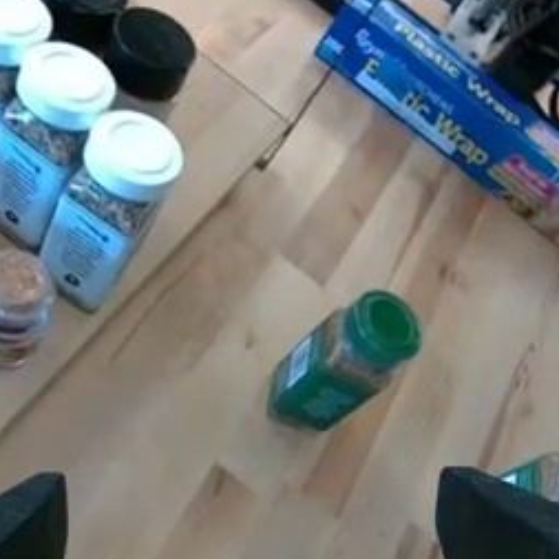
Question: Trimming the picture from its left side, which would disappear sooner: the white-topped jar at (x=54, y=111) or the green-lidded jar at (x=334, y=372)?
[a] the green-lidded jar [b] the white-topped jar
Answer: b

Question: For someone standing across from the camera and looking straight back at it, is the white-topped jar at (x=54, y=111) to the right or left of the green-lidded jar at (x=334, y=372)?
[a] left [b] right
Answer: b

